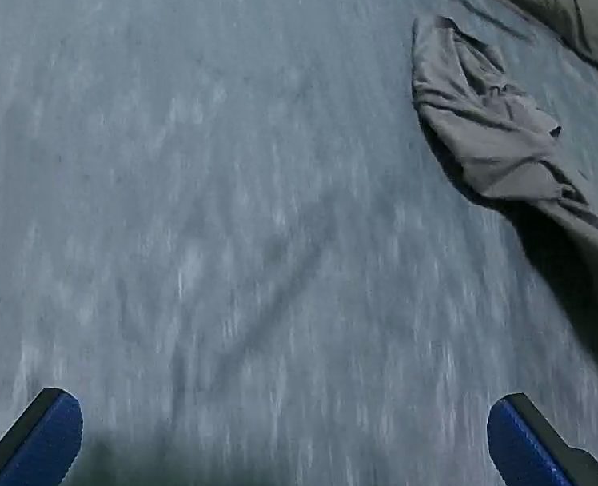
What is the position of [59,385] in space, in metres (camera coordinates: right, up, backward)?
(-0.089, -0.053, -0.164)

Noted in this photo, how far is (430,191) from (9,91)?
254 mm

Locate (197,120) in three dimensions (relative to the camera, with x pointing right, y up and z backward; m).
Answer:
(-0.055, 0.066, -0.257)

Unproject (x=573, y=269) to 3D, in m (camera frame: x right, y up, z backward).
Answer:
(0.204, -0.019, -0.327)

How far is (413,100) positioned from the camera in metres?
0.346

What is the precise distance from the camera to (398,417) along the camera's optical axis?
212 mm

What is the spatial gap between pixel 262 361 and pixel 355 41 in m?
0.266

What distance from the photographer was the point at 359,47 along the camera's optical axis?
1.175ft

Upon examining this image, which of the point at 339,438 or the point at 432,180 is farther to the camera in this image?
the point at 432,180

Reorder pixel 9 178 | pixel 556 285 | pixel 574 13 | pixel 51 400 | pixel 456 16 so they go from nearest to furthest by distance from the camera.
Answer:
pixel 51 400
pixel 9 178
pixel 556 285
pixel 456 16
pixel 574 13

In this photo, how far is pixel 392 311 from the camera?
0.242 meters

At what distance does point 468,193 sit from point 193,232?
19.1 cm

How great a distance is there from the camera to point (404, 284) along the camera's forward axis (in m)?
0.253

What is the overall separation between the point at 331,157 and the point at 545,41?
0.464 meters

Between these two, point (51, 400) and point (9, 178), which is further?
point (9, 178)

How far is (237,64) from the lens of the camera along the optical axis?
29.4cm

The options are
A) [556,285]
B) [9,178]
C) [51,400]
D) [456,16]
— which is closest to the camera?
[51,400]

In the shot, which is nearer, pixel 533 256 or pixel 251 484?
pixel 251 484

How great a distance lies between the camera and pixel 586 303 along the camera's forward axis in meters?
0.313

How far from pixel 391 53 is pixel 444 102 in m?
0.076

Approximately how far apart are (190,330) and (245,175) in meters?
0.090

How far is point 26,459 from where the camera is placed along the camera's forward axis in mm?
79

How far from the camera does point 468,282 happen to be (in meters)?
0.274
